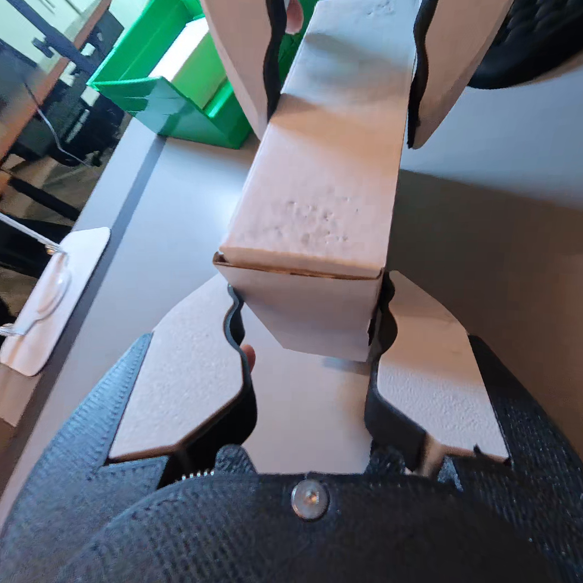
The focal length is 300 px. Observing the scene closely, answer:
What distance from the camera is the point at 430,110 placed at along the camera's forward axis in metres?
0.11

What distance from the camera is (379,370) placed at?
0.08 metres

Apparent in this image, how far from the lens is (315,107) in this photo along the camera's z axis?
0.11m

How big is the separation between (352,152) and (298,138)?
0.068ft

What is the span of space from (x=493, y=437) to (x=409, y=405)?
0.02 m

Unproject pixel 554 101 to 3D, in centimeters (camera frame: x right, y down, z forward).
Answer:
(17.1, -12.3, 18.4)

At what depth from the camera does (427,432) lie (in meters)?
0.06

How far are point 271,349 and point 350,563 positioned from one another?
0.19m

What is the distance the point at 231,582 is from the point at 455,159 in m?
0.25

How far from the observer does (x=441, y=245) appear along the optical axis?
18.8cm

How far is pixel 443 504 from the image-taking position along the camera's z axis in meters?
0.05

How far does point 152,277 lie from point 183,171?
0.543ft

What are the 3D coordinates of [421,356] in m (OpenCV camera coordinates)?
(0.036, 0.018, 0.081)

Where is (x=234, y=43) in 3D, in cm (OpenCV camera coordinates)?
(-1.9, -8.4, 10.3)

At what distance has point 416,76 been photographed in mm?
111

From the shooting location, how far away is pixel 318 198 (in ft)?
0.31

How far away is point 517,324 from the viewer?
149 mm

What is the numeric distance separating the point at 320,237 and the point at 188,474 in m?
0.07
